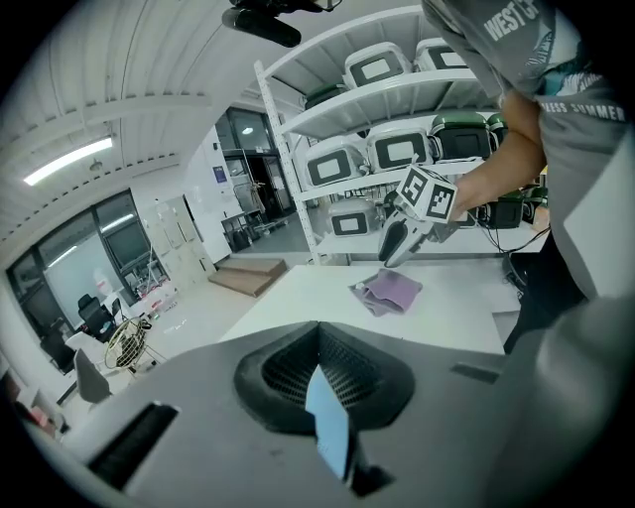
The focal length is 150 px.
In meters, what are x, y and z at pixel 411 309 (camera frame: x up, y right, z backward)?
(-0.118, 0.191, -0.276)

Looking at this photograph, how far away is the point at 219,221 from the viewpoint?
9.941 ft

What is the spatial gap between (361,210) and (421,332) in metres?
0.802

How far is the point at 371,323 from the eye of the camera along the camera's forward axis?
0.906 ft

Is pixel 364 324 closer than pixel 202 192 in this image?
Yes

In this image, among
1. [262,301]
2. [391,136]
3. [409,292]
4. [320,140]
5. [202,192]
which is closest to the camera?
[409,292]

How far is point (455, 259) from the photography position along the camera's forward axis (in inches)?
40.71

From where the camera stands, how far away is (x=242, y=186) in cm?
404.2

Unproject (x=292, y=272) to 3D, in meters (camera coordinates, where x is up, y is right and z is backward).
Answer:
(-0.074, -0.106, -0.564)

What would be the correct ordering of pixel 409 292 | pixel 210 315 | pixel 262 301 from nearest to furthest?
pixel 409 292 → pixel 262 301 → pixel 210 315

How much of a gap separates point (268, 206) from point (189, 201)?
9.066ft

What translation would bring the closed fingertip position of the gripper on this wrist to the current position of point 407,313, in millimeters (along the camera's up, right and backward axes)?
(-70, 171, -161)

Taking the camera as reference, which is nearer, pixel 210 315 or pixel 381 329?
pixel 381 329

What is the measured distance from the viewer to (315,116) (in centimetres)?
60.5

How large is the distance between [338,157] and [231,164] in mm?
4840

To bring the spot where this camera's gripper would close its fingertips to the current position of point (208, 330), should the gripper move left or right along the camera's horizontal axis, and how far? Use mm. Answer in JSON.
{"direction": "left", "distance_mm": 1325}

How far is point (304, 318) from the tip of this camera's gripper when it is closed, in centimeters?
25.2

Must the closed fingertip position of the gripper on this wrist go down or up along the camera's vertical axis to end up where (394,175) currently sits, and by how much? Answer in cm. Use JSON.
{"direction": "up", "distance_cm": 41.3}

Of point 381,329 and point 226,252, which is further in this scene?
point 226,252

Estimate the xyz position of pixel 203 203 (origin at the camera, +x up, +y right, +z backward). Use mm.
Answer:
(1134, -2675, -2875)

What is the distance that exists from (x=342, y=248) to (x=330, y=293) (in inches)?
22.37

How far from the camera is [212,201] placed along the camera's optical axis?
121.53 inches

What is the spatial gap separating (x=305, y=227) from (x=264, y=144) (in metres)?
6.109

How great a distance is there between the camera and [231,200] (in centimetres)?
358.0

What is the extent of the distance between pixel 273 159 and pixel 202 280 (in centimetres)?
503.8

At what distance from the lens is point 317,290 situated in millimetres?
426

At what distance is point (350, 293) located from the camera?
37.6 centimetres
